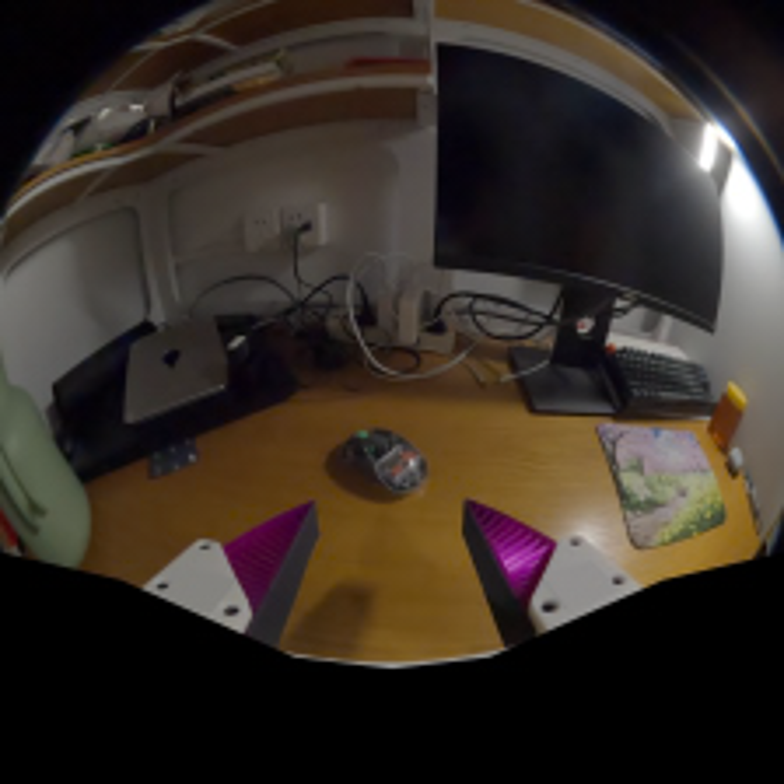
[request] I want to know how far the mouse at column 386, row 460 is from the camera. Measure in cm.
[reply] Around 29.5 cm.
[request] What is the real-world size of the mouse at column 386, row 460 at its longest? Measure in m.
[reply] Approximately 0.084 m.
